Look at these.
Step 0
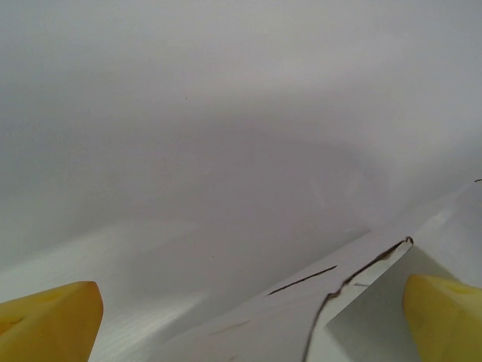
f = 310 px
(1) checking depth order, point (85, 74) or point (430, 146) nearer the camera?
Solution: point (85, 74)
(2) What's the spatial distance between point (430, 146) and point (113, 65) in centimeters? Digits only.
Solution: 35.6
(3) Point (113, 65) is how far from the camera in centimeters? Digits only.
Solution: 21.6
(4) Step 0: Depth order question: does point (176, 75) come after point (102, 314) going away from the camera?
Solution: yep
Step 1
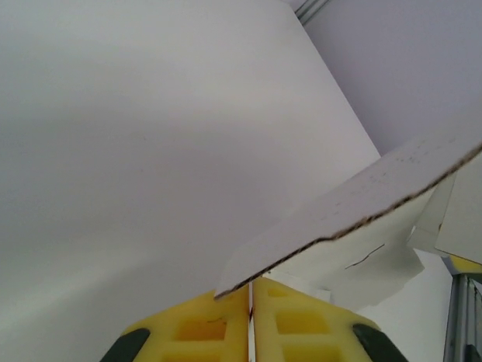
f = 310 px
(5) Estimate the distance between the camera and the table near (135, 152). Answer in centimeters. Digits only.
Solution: 24.1
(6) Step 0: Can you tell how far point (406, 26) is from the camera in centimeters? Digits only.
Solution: 38.8
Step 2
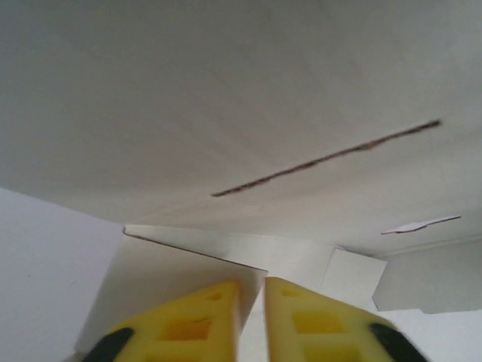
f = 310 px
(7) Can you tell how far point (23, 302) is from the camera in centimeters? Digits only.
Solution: 12.1
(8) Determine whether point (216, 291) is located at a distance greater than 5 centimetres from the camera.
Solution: yep
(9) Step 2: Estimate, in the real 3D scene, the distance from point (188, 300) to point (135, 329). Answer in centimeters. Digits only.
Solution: 1.5
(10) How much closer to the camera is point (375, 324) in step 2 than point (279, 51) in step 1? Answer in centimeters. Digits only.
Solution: 47.5
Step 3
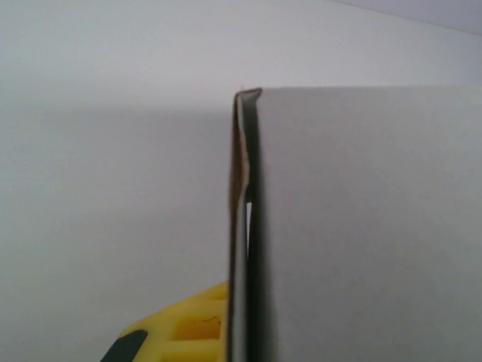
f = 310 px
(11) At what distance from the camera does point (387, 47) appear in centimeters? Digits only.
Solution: 44.5
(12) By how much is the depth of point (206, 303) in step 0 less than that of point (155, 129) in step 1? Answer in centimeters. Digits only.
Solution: 5.0
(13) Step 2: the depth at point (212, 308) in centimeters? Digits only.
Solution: 7.3
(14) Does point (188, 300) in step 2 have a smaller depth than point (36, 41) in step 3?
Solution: yep
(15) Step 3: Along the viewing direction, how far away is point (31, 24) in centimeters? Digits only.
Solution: 24.7
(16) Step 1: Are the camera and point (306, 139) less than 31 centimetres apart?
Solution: nope
